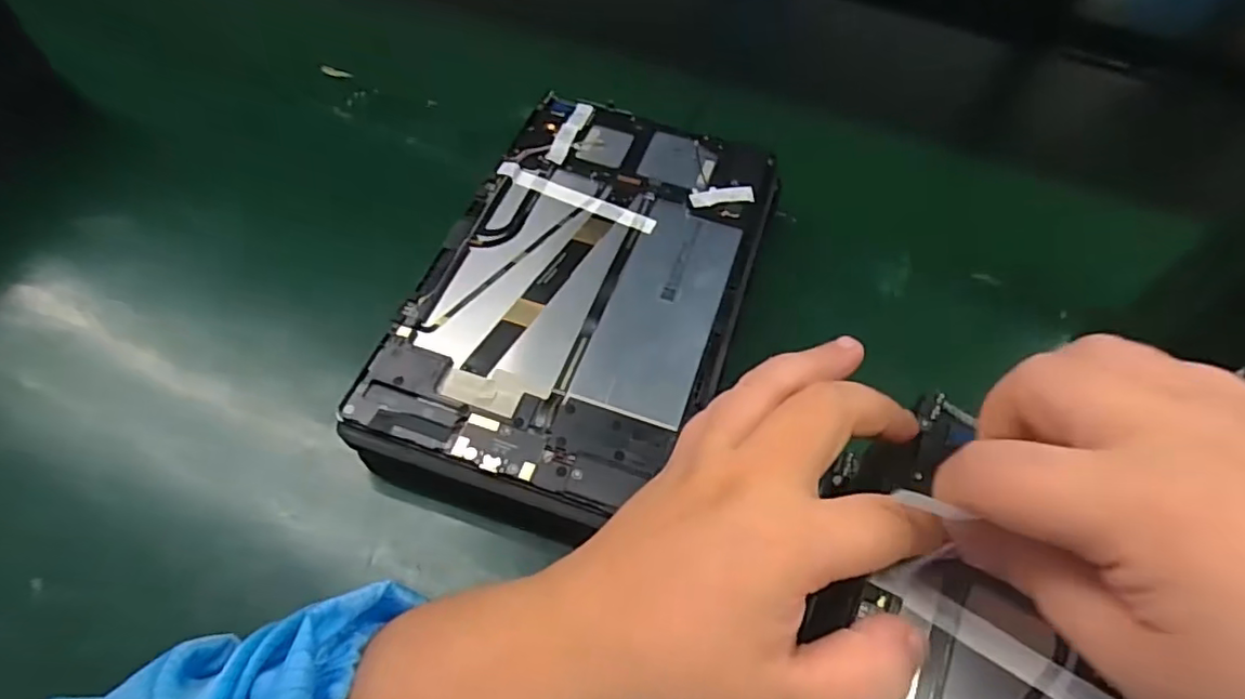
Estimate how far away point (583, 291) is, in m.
0.318
